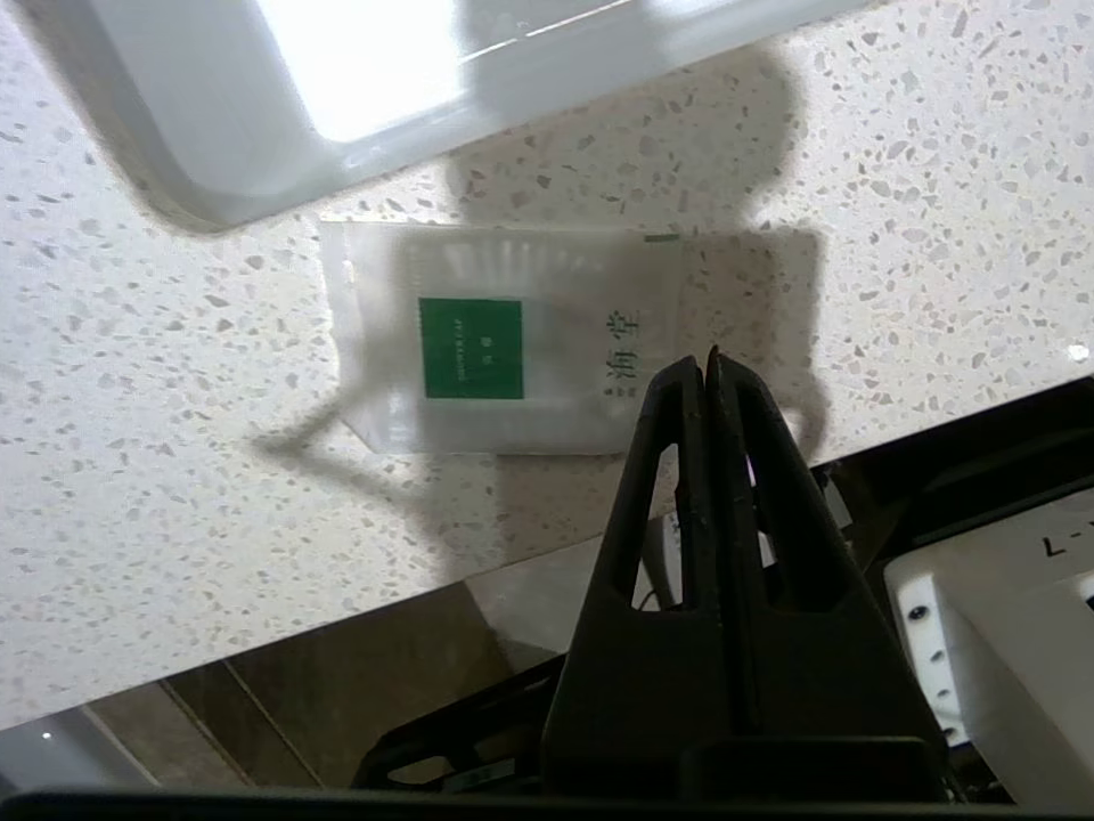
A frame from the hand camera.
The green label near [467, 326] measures one inch across.
